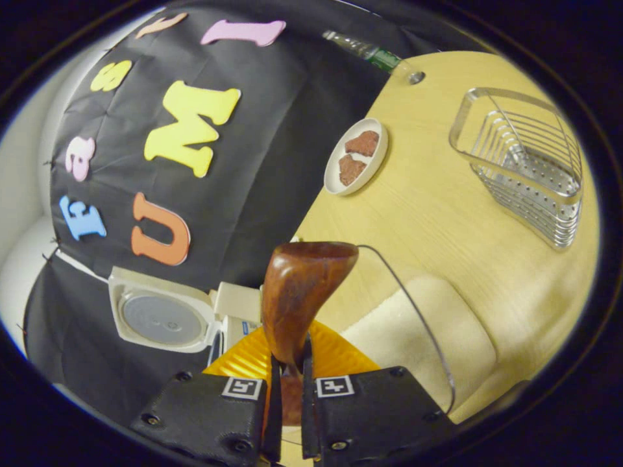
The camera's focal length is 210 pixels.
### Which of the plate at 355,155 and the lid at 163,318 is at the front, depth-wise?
lid

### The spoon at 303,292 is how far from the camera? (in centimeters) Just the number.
7.4

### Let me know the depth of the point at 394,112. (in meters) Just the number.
0.370

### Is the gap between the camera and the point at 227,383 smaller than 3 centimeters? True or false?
false

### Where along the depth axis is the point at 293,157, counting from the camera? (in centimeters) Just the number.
62.3

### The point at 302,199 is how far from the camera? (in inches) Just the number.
27.5

